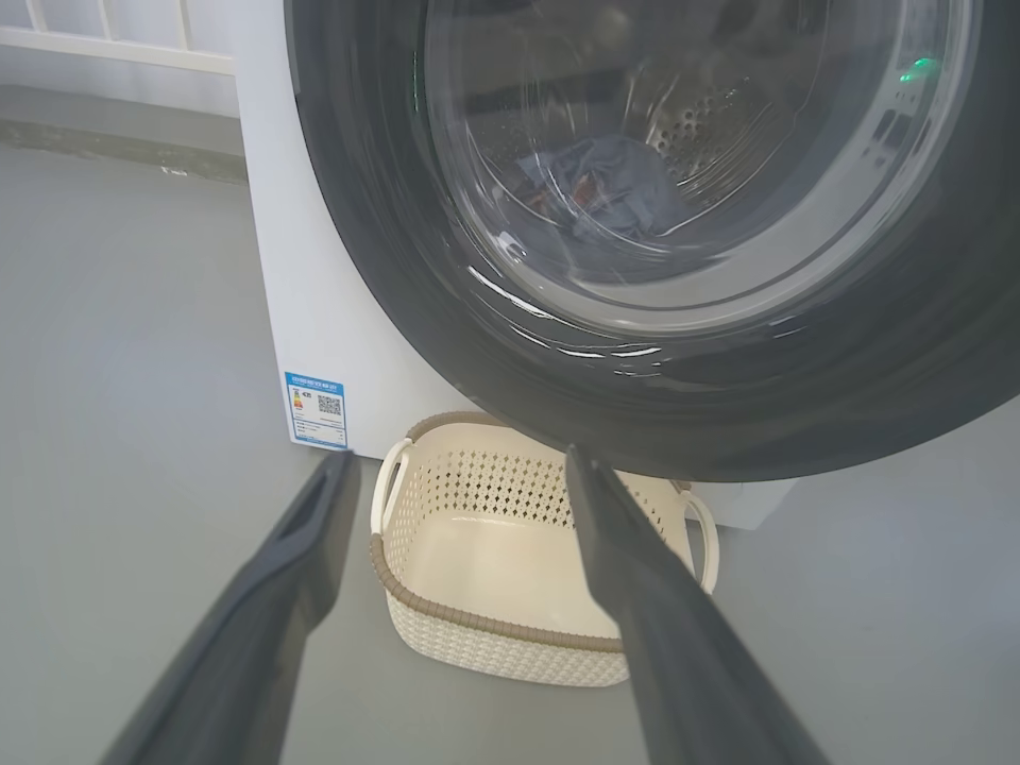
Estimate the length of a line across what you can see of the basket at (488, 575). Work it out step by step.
Actual span ≈ 24.0 cm
Edges: (439, 416), (521, 679)
Apparent span = √((521 - 439)² + (679 - 416)²) = 275 px
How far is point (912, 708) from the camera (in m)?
0.47
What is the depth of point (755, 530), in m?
0.62
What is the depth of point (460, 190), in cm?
39.2
